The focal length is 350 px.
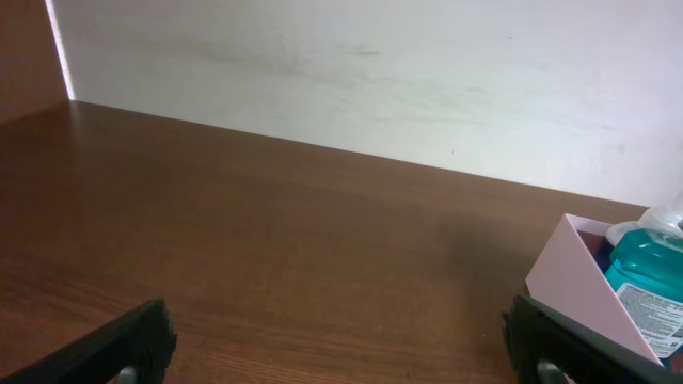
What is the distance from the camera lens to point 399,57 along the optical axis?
0.54m

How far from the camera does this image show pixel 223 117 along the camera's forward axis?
24.74 inches

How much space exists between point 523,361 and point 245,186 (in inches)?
16.78

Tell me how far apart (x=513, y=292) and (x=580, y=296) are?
3.34 inches

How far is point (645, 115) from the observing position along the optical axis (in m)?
0.54

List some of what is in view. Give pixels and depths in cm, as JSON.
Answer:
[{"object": "white wall", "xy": [375, 74], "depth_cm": 56.1}, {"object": "teal bottle", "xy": [647, 266], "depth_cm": 24.3}]

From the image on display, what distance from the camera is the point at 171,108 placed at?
631mm

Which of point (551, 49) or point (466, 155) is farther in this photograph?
point (466, 155)

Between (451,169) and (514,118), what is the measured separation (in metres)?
0.13

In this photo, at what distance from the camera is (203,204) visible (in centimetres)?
42.0

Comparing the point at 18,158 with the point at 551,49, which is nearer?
the point at 18,158

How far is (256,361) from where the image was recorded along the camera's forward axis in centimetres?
25.9

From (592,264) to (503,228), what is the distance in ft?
0.65

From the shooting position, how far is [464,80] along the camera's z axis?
549 mm

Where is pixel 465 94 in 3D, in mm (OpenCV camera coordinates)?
(200, -160, 559)

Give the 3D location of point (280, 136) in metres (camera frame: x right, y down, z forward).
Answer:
(-0.113, -0.104, 0.633)

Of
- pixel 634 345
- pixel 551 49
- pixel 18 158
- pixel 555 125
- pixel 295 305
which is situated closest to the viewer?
pixel 634 345

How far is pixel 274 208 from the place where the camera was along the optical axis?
436 millimetres
